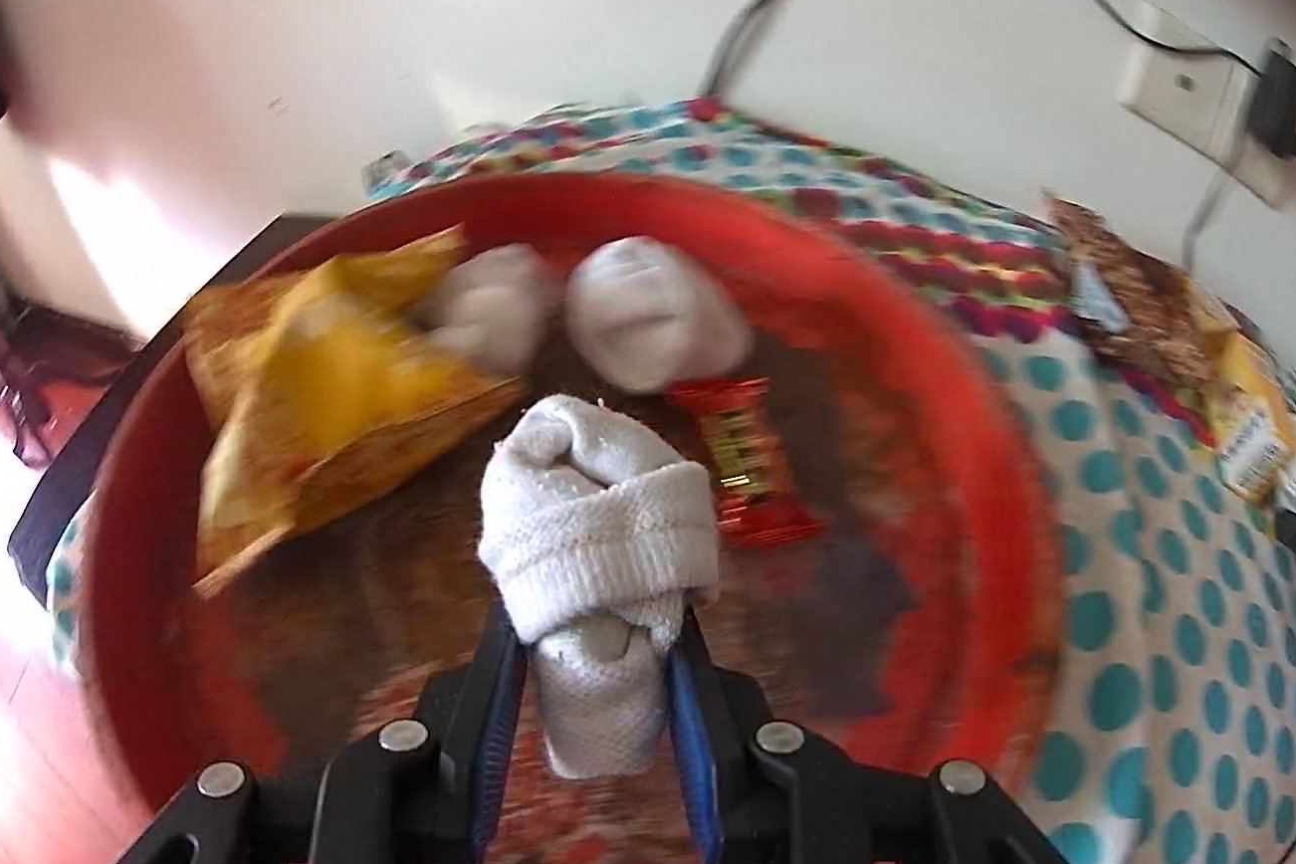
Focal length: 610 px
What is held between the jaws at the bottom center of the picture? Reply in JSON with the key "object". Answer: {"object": "rolled white sock"}
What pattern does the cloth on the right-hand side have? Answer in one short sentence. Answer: It is a white cloth with teal dots and a colorful patterned band.
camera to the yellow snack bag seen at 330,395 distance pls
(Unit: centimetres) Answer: 16.6 cm.
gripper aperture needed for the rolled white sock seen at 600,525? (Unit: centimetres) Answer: 4.0 cm.
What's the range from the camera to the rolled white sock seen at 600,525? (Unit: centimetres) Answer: 10.6 cm.
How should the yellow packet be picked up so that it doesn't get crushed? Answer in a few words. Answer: Gently, by its edge
